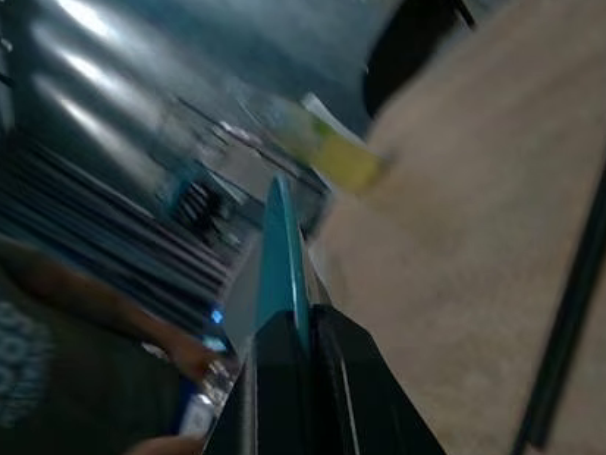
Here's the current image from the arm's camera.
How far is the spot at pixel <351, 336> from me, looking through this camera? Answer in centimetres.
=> around 9.1 cm
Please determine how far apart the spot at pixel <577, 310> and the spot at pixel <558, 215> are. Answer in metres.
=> around 0.080 m
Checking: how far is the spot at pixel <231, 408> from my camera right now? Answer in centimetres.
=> around 7.7 cm
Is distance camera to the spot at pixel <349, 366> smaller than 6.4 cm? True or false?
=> false
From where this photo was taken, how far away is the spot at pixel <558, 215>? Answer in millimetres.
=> around 344 mm
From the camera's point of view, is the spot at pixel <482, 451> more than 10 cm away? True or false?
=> true
